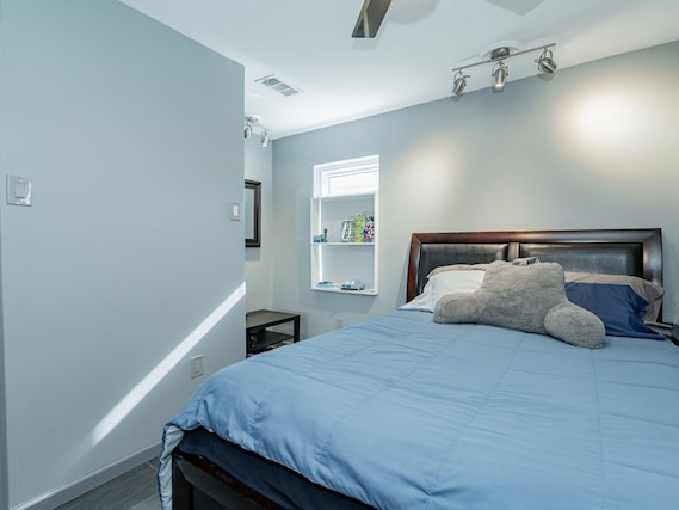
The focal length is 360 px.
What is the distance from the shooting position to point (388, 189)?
10.7 feet

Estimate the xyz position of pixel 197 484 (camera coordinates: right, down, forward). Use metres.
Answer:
(-0.48, 0.78, 1.21)

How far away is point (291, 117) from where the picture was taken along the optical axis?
3399 millimetres

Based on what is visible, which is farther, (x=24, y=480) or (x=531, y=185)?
(x=531, y=185)

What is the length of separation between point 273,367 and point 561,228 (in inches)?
88.4

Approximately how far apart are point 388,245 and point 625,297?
1791mm

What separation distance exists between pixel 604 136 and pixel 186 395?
317 centimetres

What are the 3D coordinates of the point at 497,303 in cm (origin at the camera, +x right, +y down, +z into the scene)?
(83, 26, 186)

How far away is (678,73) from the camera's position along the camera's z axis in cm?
214

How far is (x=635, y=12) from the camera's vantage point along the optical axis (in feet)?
6.17

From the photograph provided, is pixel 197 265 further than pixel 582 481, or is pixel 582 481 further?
pixel 197 265

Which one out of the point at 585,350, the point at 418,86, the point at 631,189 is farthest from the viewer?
the point at 418,86

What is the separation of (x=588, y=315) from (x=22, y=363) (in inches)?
98.4

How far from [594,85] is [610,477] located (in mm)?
2591

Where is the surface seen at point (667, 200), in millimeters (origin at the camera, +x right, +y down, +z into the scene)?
(2014, -337, 2173)

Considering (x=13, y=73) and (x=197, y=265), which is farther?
(x=197, y=265)

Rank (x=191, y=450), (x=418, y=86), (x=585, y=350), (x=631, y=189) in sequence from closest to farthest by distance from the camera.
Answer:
(x=191, y=450) → (x=585, y=350) → (x=631, y=189) → (x=418, y=86)

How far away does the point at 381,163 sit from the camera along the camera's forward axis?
3.29 meters

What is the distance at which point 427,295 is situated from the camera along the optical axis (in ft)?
8.06

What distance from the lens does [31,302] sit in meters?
1.57

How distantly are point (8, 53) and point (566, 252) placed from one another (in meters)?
3.14

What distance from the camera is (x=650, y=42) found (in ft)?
7.09

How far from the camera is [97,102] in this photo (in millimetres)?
1783
